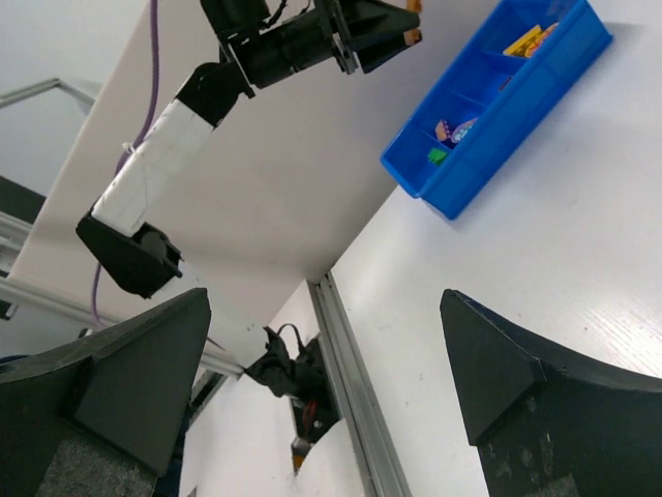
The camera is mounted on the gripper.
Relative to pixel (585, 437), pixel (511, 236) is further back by 48.2 centimetres.
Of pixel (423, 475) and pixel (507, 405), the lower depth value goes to pixel (507, 405).
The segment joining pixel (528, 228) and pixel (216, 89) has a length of 42.2 centimetres.
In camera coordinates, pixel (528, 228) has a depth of 52.7 centimetres.
